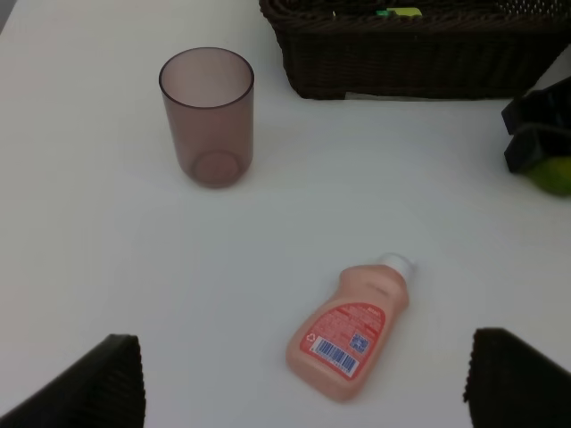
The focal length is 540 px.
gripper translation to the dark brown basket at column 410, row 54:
Right 11 centimeters, then up 2 centimeters, then forward 39 centimeters
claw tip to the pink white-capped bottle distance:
25 centimeters
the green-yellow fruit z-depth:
45 centimeters
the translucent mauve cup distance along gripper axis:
28 centimeters
